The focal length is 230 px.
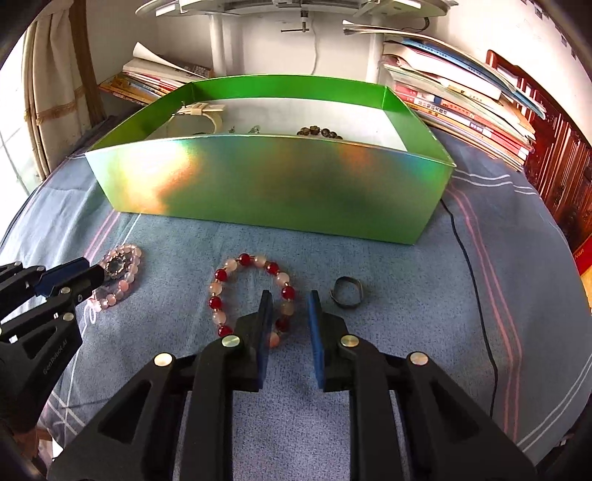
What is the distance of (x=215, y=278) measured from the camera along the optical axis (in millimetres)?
137

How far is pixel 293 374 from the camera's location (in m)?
0.102

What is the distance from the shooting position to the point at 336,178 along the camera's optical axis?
0.394 ft

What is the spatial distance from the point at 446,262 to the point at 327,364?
0.433 ft

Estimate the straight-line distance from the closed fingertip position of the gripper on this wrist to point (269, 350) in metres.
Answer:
0.032

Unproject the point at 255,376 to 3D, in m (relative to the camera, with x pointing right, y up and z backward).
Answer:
(-0.012, -0.044, -0.064)

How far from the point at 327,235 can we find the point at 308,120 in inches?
7.51

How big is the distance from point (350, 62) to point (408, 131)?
0.396m

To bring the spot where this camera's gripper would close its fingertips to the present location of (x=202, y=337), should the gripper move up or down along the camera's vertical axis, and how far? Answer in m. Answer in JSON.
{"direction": "down", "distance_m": 0.018}

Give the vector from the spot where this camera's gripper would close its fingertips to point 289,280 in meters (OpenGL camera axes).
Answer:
(-0.003, 0.012, -0.007)

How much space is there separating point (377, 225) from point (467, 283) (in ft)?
0.286

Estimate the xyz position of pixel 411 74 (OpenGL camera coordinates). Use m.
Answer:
(0.180, 0.251, -0.240)

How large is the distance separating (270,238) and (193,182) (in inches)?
2.57

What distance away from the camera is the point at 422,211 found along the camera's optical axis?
0.416 feet

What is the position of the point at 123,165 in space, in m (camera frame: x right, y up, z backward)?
(-0.125, 0.056, -0.128)

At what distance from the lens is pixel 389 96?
0.210m

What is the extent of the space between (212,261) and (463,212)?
0.737 ft

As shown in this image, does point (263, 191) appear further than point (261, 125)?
No

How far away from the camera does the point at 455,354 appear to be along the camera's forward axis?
0.332 ft

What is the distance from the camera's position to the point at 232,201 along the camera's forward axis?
145 millimetres

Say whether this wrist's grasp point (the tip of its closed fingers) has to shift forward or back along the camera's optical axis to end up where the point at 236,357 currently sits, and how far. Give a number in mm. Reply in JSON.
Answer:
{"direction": "back", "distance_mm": 58}

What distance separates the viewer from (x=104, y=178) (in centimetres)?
14.0

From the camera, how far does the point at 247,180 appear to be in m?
0.130

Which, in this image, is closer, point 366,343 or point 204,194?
point 366,343

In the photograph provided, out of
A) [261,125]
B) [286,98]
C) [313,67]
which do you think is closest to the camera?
[286,98]

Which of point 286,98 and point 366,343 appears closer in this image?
point 366,343

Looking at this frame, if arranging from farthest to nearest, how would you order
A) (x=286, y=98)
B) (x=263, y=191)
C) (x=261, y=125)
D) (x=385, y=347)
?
(x=261, y=125)
(x=286, y=98)
(x=263, y=191)
(x=385, y=347)
